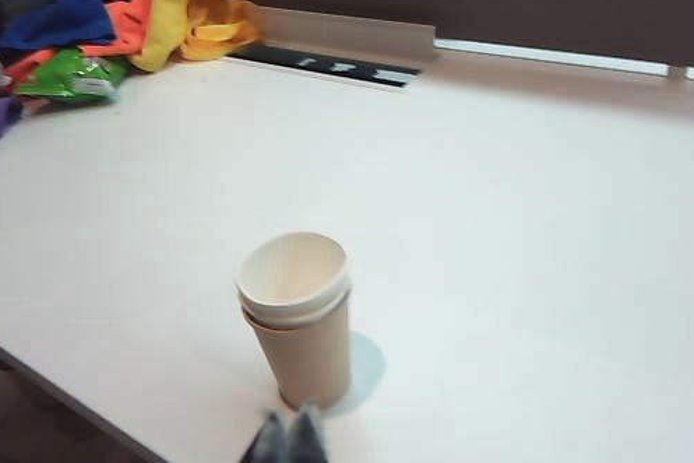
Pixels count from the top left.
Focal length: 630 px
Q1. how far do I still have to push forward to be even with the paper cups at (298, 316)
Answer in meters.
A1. 0.228 meters

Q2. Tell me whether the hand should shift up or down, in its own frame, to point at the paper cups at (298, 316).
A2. down

